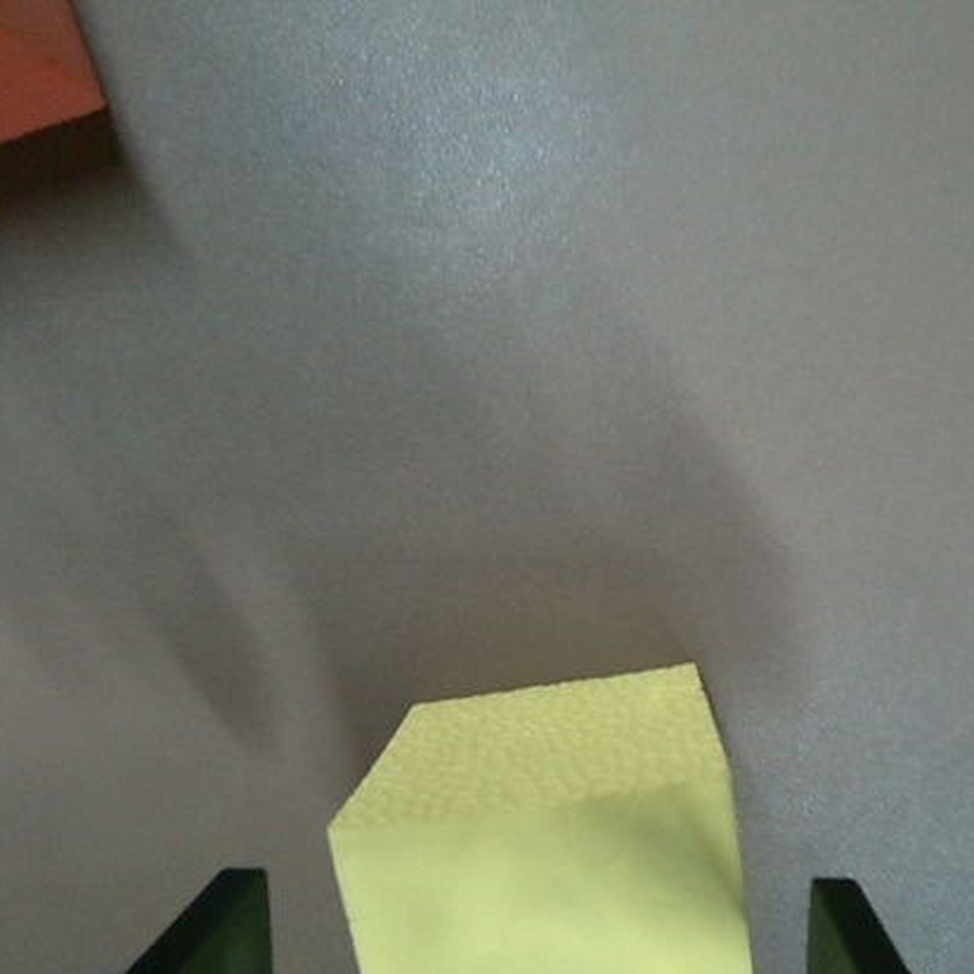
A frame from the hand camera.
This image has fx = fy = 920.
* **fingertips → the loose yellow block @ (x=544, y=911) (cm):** 3
